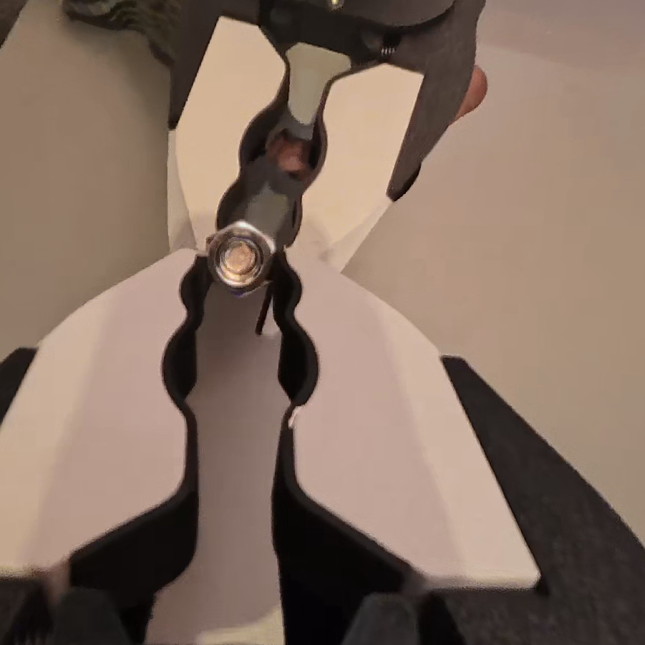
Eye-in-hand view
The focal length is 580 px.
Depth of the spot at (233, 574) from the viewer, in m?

0.277 m

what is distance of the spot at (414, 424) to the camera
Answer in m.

0.086 m

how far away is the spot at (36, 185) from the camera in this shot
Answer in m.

0.301 m

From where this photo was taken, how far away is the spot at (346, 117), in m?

0.178 m

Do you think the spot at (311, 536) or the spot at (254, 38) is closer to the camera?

The spot at (311, 536)

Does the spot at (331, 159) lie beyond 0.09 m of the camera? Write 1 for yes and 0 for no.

1

